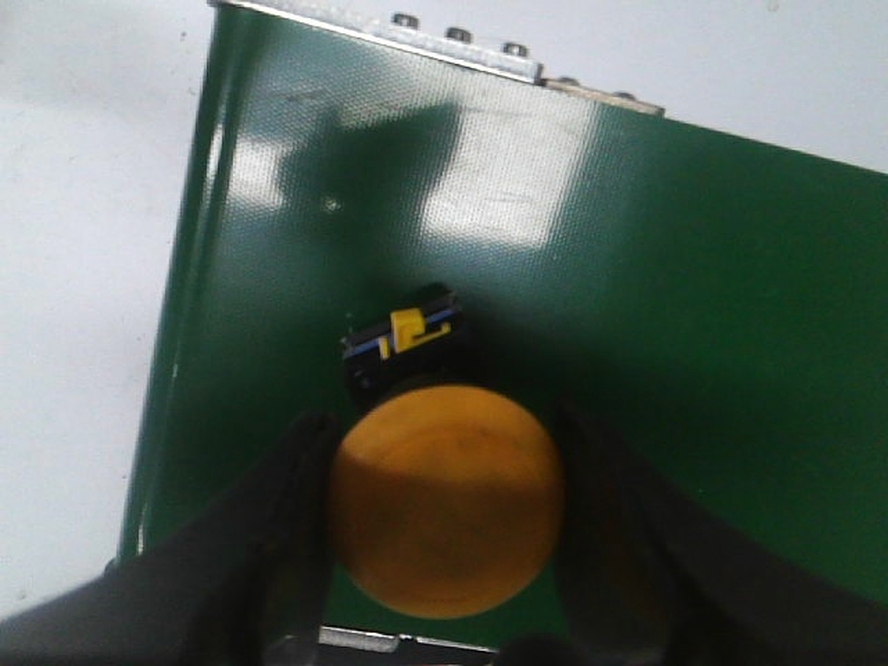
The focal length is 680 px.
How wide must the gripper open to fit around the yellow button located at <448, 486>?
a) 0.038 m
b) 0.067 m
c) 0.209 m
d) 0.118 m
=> a
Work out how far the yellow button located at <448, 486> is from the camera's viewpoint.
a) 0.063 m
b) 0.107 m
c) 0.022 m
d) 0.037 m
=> b
